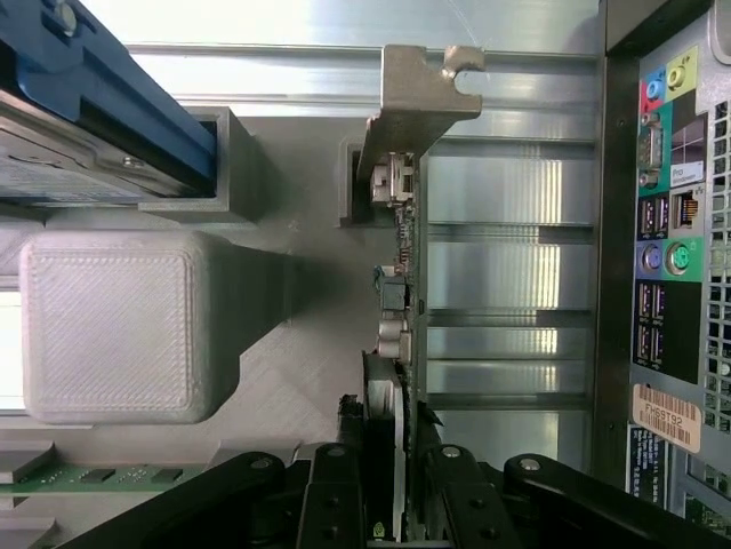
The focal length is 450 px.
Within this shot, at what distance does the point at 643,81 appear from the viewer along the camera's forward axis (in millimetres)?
189

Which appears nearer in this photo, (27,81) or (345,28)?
(27,81)

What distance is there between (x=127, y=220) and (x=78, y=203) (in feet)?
0.07

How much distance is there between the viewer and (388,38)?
0.21 m

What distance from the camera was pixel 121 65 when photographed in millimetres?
98

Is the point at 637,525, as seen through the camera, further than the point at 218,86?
No

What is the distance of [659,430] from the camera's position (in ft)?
0.58

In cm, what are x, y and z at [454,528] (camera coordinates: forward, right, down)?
(7.5, 1.5, 4.2)

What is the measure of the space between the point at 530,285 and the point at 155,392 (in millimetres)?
186

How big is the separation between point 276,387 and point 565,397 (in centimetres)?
13.7

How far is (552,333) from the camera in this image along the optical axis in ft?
0.70

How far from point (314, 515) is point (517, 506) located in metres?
0.04

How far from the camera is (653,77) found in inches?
7.21

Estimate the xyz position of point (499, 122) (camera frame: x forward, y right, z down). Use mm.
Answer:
(210, 63, -73)

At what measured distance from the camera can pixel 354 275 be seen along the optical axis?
0.673ft

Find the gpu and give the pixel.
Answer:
(403, 262)

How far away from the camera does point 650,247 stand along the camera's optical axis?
18.5cm

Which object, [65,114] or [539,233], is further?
[539,233]
